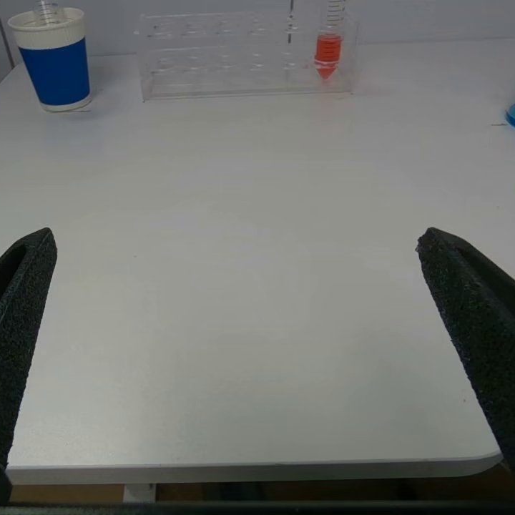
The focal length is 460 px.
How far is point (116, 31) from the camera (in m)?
0.658
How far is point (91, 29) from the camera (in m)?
0.659
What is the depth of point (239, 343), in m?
0.266
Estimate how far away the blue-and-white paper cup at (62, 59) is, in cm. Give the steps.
True size ≈ 6.6 cm
Edge pixels: (25, 63), (86, 57)
Apparent size = √((86 − 25)² + (63 − 57)²) = 61 px
Depth = focal length × true size / apparent size = 460 × 6.6 / 61 = 49.8 cm
